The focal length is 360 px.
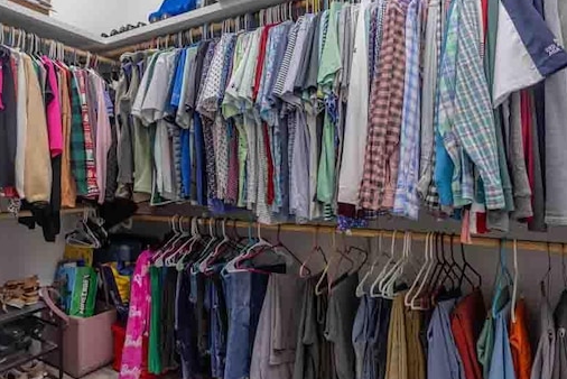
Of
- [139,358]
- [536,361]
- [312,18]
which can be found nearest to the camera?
[536,361]

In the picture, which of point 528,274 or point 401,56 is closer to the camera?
point 401,56

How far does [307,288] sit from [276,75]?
0.87 metres

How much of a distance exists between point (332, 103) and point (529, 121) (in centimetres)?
56

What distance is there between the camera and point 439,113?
1001 mm

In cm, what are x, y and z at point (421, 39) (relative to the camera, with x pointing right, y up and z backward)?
(42, 46, -110)

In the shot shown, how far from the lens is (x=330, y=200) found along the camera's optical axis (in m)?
1.22

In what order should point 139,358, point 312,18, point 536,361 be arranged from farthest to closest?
point 139,358 → point 312,18 → point 536,361

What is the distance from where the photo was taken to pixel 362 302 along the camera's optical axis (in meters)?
1.40

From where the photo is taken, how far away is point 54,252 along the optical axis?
2349 mm

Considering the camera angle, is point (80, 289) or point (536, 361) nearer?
point (536, 361)

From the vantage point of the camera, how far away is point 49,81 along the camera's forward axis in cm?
166

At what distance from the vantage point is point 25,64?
5.18 feet

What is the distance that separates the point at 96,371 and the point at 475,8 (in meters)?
2.42

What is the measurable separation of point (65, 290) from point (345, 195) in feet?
6.10

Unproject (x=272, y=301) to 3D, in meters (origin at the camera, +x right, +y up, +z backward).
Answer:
(-0.05, -0.49, -1.60)

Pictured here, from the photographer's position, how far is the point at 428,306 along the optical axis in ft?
4.26

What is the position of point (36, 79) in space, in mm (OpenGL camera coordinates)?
(-1091, 488, -1606)

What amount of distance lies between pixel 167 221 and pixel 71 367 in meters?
0.91

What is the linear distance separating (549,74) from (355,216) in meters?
0.65

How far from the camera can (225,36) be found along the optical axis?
1.51 meters

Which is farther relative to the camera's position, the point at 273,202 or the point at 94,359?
the point at 94,359

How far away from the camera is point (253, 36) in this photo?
56.3 inches
